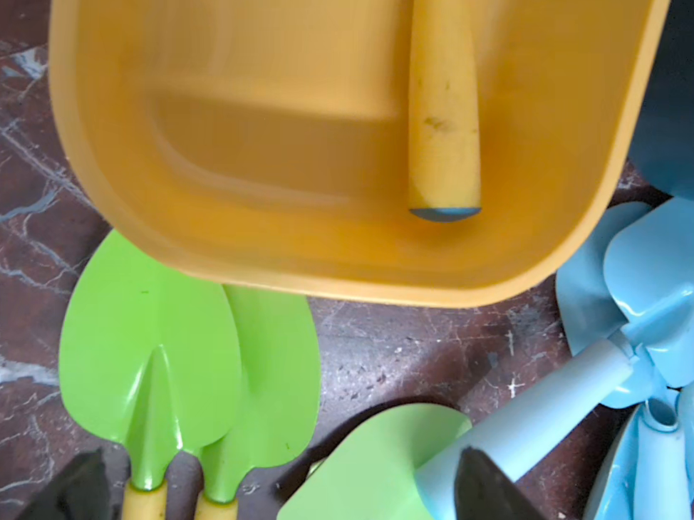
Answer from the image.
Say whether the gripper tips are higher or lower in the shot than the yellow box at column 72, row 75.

lower

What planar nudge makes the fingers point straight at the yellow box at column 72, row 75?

left 5 centimeters / up 6 centimeters

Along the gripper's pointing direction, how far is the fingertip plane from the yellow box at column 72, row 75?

approx. 5 centimeters

